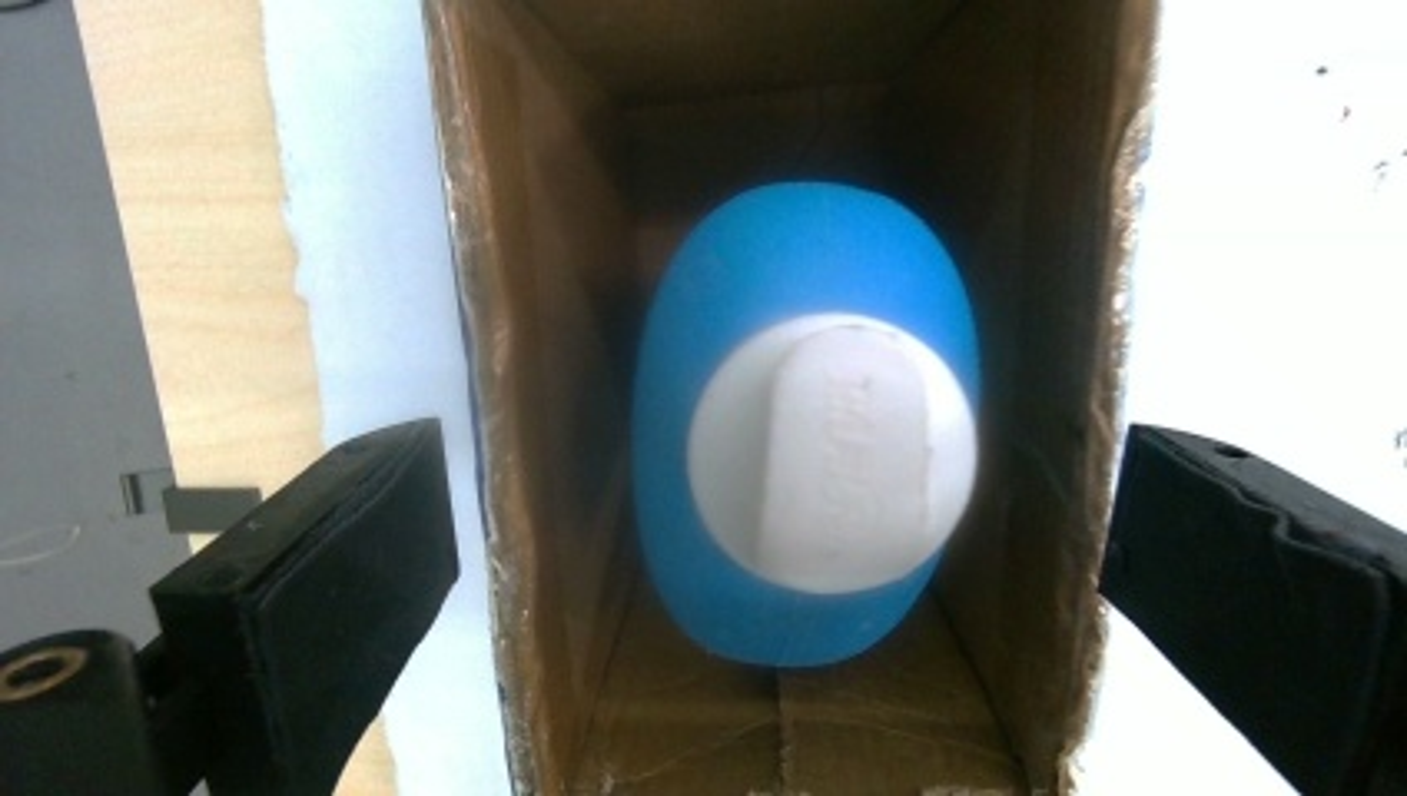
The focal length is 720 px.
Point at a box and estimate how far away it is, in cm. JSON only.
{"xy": [1003, 167], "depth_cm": 13.6}
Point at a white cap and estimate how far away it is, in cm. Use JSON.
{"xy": [834, 432], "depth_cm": 7.3}
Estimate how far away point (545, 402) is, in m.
0.133
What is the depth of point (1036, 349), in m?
0.123
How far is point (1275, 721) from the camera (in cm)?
6.7
